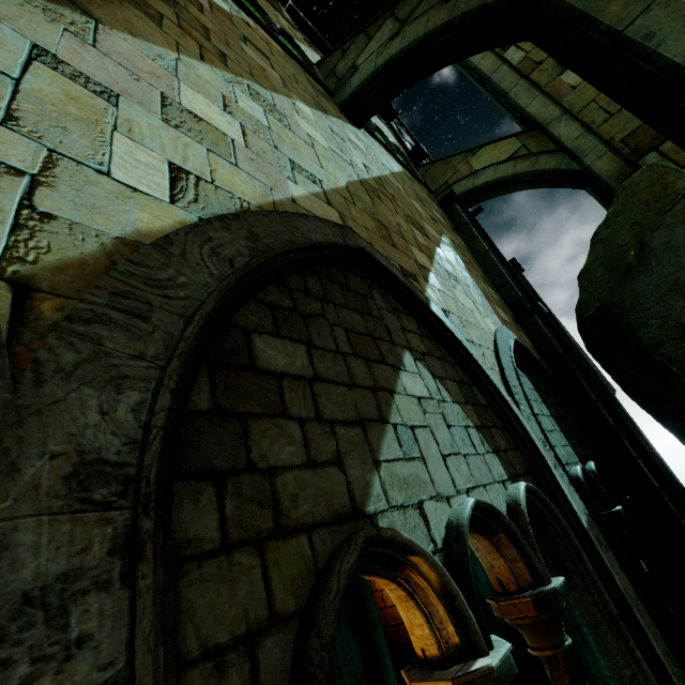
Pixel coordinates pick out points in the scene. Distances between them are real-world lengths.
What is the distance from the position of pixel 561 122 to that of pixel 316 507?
1036 cm

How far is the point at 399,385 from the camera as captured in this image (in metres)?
2.45

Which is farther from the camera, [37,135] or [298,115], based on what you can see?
[298,115]

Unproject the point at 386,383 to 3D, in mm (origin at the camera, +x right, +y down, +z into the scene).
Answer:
(302, 280, 2330)

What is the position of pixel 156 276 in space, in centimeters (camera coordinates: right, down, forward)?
(-72, -25, 132)

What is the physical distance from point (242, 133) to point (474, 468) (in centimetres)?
325

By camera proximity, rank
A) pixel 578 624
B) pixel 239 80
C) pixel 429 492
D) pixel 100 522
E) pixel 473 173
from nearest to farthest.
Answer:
pixel 100 522 < pixel 429 492 < pixel 578 624 < pixel 239 80 < pixel 473 173

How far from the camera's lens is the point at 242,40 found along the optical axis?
15.1 feet

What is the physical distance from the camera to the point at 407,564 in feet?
4.87

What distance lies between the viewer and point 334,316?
2340 millimetres

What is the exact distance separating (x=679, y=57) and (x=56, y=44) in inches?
195

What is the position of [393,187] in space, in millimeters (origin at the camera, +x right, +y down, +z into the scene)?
(944, -2872, 6359)

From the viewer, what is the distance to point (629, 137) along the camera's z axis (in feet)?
23.5

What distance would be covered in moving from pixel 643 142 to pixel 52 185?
9807 mm

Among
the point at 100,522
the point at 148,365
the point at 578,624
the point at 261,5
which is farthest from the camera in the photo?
the point at 261,5

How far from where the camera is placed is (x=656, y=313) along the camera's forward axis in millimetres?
4934

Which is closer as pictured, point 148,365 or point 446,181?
point 148,365

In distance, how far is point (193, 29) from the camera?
11.3ft

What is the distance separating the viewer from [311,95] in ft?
19.1

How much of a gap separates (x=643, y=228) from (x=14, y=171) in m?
8.07

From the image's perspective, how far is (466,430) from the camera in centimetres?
281

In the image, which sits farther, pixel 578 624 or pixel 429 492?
pixel 578 624

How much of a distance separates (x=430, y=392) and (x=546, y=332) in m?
6.06
